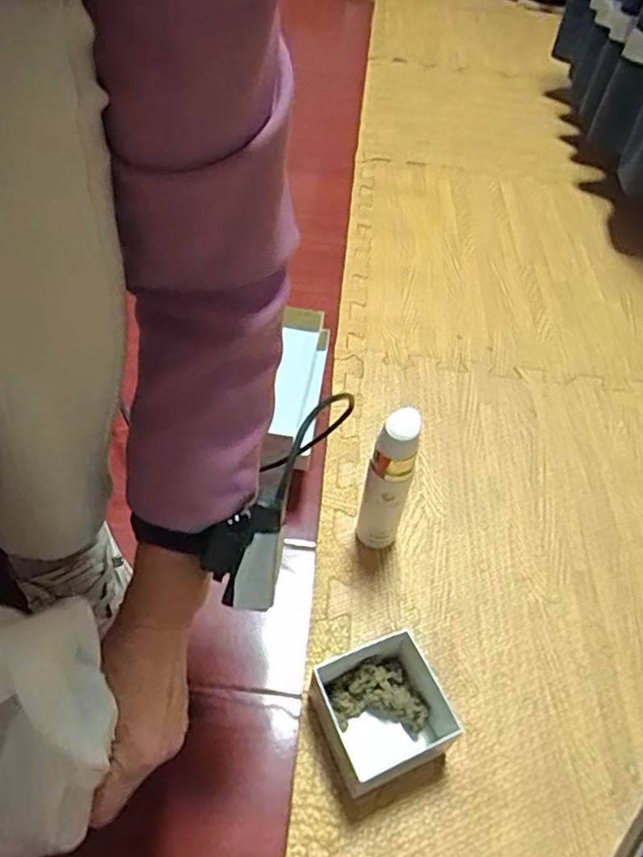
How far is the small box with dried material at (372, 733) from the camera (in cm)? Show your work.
Edge pixels: (349, 651), (410, 771)
True span ≈ 11.0 cm
Span in the image = √((410 − 349)² + (771 − 651)²) = 135 px
Focal length ≈ 600 px
Depth = focal length × true span ÷ span in the image = 600 × 11.0 ÷ 135 = 48.9 cm
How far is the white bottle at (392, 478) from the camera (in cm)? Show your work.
Edge pixels: (405, 407), (373, 549)
True span ≈ 13.4 cm
Span in the image = √((405 − 373)² + (549 − 407)²) = 146 px
Depth = focal length × true span ÷ span in the image = 600 × 13.4 ÷ 146 = 55.1 cm
